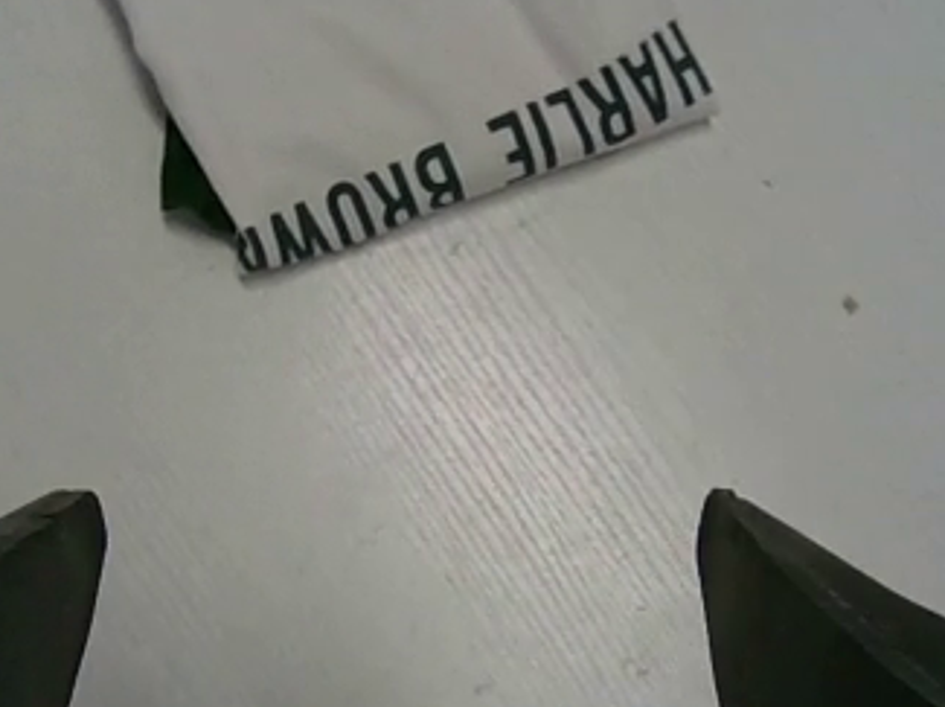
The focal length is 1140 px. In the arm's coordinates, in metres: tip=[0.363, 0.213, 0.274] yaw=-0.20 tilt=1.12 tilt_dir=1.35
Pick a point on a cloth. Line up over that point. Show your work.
Cloth: at (396, 7)
Where the gripper would land: (388, 608)
Gap right in the picture ≈ -0.003 m
Gap up in the picture ≈ 0.210 m
Picture right, in the arm's axes = (cos(yaw), sin(yaw)) = (cos(-0.20), sin(-0.20)) = (0.980, -0.199)
Picture up, in the arm's axes = (-sin(yaw), cos(yaw)) = (0.199, 0.980)
Move = gap right × picture right + gap up × picture up = -0.003 × (0.980, -0.199) + 0.210 × (0.199, 0.980) = (0.039, 0.206) m
New position = tip + move = (0.363, 0.213) + (0.039, 0.206) = (0.402, 0.419) m
Length of the move = √(0.039² + 0.206²) = 0.210 m
Lined up already (within 0.02 m)? 0.210 ≥ 0.02, so no
